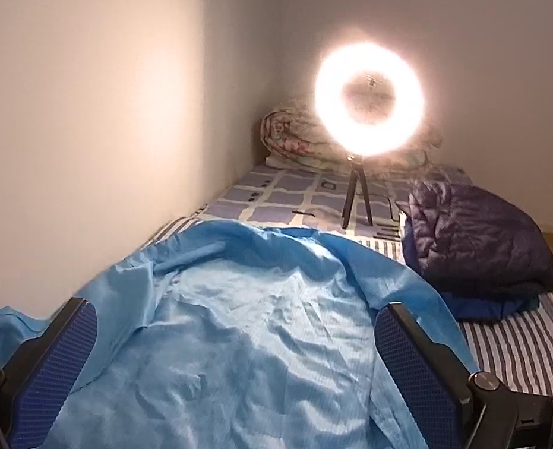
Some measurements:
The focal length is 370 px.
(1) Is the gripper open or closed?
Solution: Wide open
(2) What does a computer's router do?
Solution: Directs data between networks
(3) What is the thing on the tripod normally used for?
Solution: Lighting photos or videos
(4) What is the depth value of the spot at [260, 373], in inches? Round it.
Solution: 20 inches
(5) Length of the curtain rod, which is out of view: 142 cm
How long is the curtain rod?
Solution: The curtain rod is 142 cm long.
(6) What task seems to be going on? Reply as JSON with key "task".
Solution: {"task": "handling or folding a blue cloth"}
